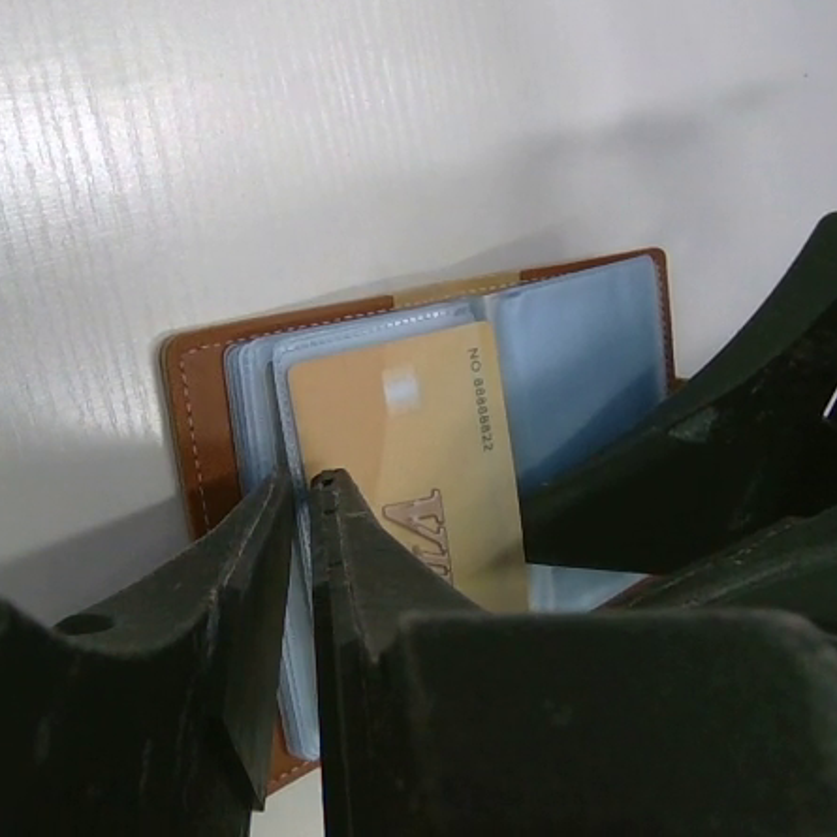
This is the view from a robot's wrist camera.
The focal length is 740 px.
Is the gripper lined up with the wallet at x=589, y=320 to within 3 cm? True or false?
False

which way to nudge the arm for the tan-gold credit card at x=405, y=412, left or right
Right

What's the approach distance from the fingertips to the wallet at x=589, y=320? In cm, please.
6.1 cm

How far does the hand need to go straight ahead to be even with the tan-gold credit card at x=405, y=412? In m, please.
0.021 m

